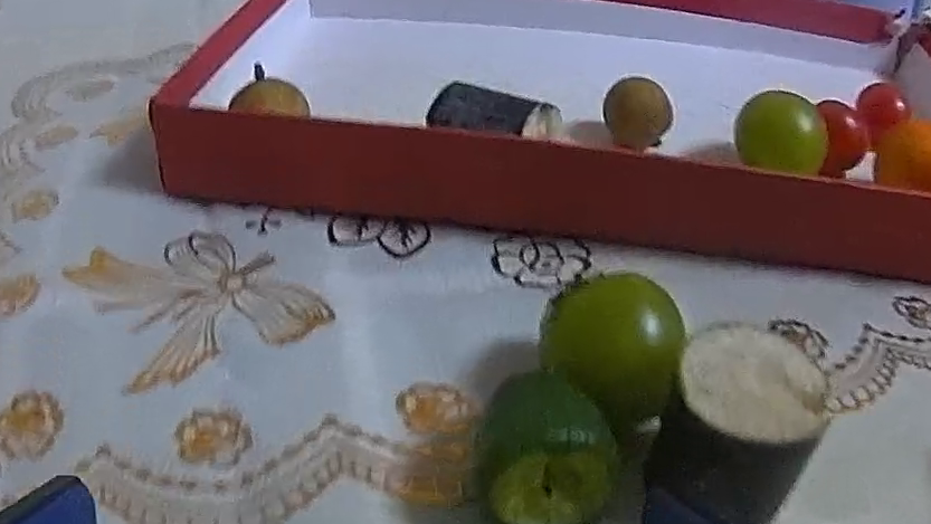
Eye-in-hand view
If each object's y is its pixel distance from the top edge of the image, which is farther from zero, the red tomato at pixel [849, 137] or the green fruit at pixel [545, 450]? -> the green fruit
If the green fruit at pixel [545, 450] stays put and the red tomato at pixel [849, 137] is nudged so they touch, which way is the red tomato at pixel [849, 137] nudged, left or right, as the camera sees it? -> left
Suppose an object were set at the exact midpoint of the green fruit at pixel [545, 450] and the red tomato at pixel [849, 137]. Would it show up left of the green fruit at pixel [545, 450] in the image? -> no
